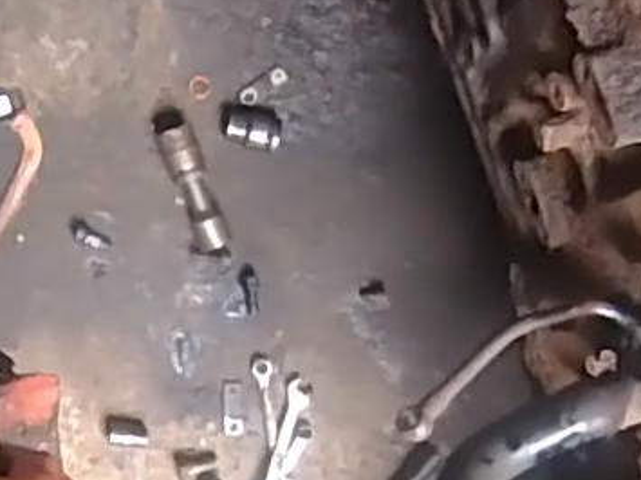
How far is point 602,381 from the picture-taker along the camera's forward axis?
0.76 meters

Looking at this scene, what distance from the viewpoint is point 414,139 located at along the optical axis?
113.3cm

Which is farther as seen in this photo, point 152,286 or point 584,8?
point 152,286

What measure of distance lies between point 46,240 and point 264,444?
316 millimetres

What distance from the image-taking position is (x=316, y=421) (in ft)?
3.62

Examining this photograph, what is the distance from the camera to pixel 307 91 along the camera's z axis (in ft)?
3.62

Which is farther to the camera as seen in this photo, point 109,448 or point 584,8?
point 109,448

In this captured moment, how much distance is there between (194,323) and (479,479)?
1.391 ft

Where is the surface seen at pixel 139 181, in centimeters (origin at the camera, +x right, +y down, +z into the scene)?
(-18.8, -6.1, 105.3)

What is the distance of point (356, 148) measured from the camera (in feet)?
3.68

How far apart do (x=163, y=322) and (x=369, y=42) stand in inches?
14.37

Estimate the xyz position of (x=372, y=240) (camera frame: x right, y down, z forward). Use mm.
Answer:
(52, 2, 1124)

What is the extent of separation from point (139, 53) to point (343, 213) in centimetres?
27.4

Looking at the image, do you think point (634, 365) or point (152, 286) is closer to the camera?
point (634, 365)

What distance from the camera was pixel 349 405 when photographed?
3.639 feet

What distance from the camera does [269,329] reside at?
1088mm

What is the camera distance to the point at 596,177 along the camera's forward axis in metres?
0.81

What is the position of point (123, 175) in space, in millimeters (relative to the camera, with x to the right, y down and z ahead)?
(-205, -67, 1050)

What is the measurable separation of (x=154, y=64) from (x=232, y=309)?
268 mm

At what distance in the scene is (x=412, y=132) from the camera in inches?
44.57

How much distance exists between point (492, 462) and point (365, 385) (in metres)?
0.39
